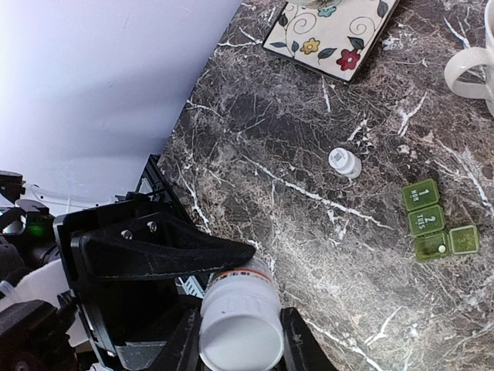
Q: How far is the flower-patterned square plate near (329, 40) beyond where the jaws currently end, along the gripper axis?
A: About 35.7 cm.
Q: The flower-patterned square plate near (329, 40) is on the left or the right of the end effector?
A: That's right.
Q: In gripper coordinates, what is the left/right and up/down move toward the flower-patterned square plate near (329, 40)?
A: It's 13.9 cm to the right and 13.9 cm up in the gripper's frame.
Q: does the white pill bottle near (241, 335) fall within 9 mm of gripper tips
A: No
